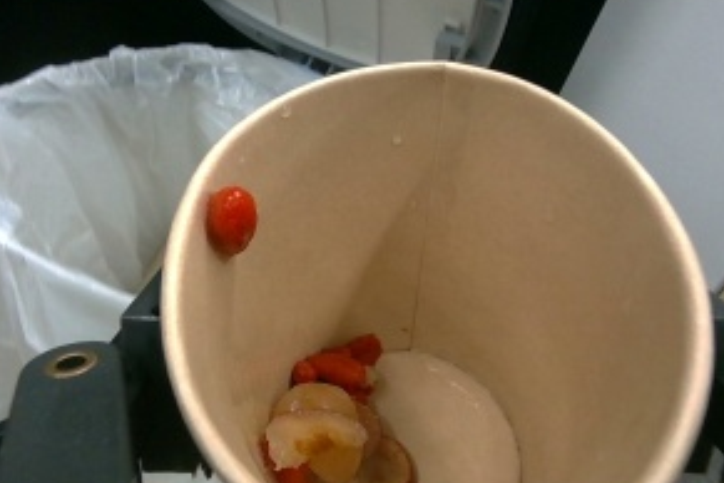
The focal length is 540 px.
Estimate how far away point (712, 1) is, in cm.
127.8
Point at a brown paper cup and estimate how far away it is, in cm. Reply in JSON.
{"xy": [471, 235], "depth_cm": 12.9}
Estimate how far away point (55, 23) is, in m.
0.859
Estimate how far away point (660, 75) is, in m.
1.407
